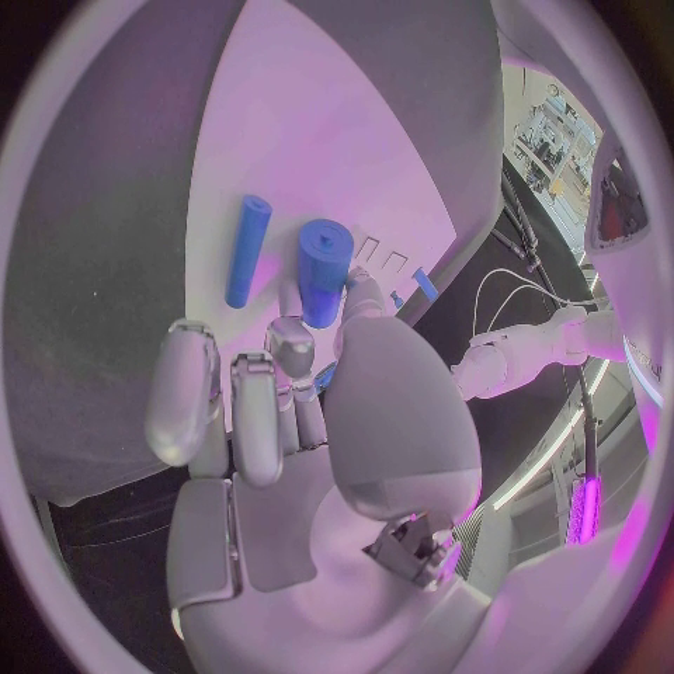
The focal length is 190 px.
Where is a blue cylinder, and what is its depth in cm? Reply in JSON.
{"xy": [256, 214], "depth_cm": 6.8}
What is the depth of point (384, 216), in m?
0.138
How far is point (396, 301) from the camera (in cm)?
25.2
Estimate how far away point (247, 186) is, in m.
0.069
